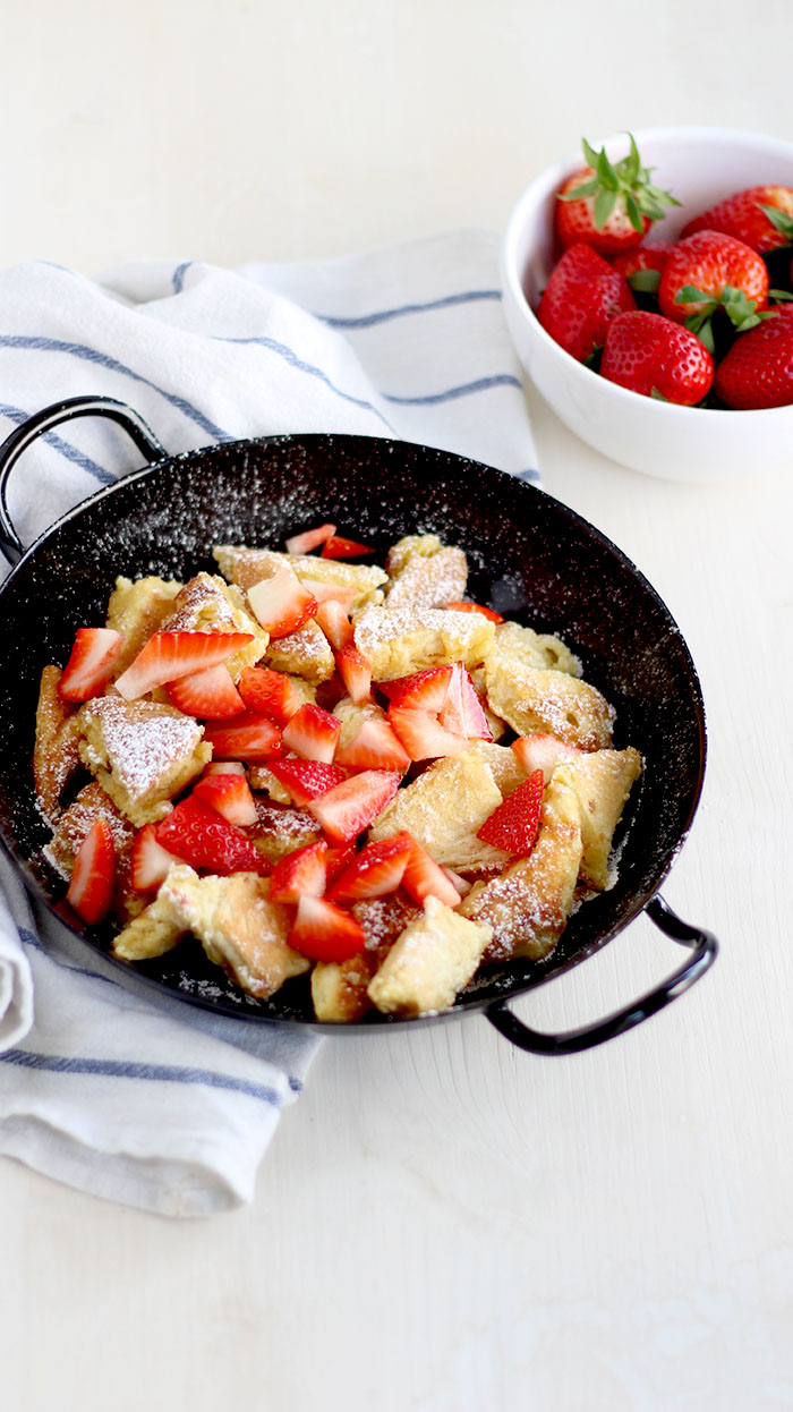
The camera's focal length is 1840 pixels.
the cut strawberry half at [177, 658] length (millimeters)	43
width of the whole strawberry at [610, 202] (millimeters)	38
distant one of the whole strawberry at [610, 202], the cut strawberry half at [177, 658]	whole strawberry
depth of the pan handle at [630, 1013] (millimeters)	485
